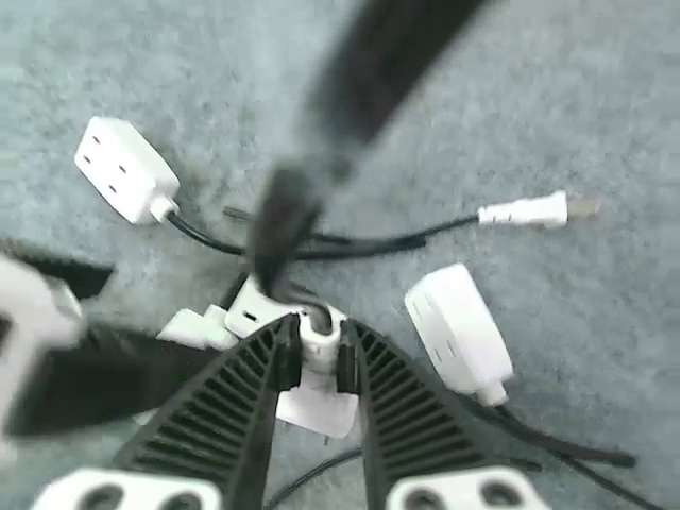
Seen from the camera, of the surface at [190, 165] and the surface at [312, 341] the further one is the surface at [190, 165].
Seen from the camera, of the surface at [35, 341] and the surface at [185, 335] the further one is the surface at [185, 335].
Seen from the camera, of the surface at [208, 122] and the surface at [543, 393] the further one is the surface at [208, 122].
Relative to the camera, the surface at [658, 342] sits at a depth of 22.1 centimeters.
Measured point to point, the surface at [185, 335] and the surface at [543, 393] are 15.9 centimeters apart.
